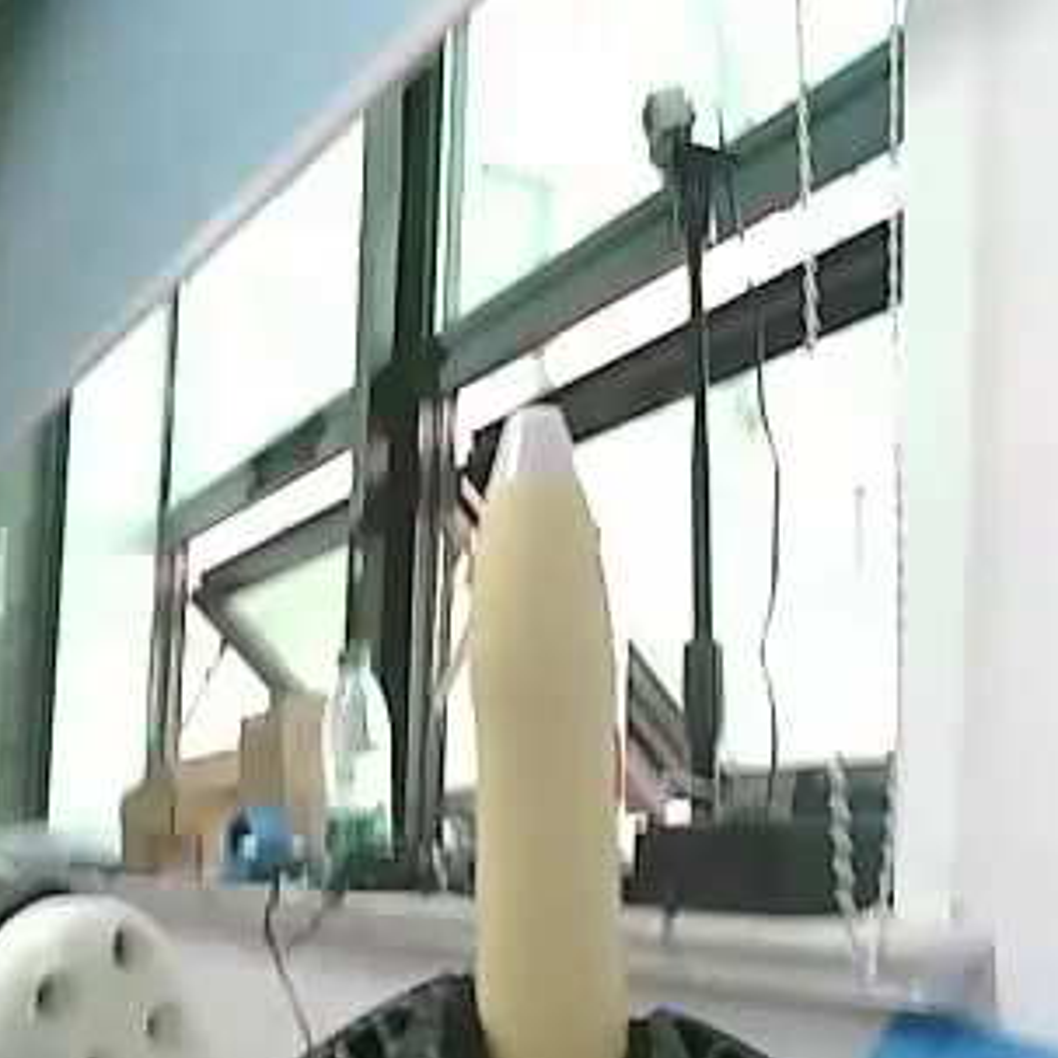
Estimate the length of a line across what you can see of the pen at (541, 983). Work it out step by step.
True size ≈ 1.2 cm
Edges: (476, 986), (622, 981)
Size in pixels = sqrt((622 - 476)^2 + (986 - 981)^2) = 146 px
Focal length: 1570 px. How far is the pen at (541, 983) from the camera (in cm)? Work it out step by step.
Depth = focal length * true size / size in pixels = 1570 * 1.2 / 146 = 12.9 cm
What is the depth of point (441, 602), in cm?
139.2
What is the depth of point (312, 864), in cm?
136.1
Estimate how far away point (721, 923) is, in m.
0.818
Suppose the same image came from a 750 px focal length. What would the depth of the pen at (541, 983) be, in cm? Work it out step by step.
Depth = focal length * true size / size in pixels = 750 * 1.2 / 146 = 6.2 cm
